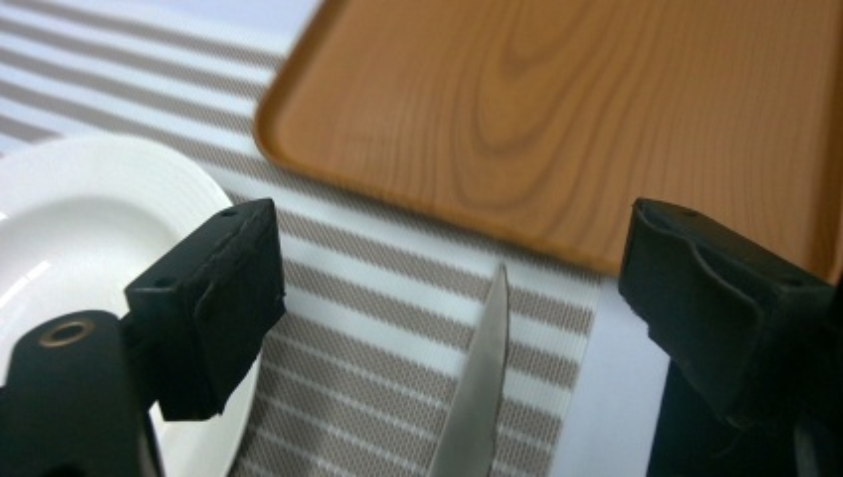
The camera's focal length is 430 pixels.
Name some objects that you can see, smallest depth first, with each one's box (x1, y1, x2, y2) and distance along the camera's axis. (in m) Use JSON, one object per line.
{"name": "silver knife", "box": [427, 264, 509, 477], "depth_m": 0.166}
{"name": "striped placemat", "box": [0, 0, 598, 475], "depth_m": 0.182}
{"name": "white plate", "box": [0, 135, 258, 475], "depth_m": 0.210}
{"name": "brown wooden tray", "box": [254, 0, 843, 280], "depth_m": 0.213}

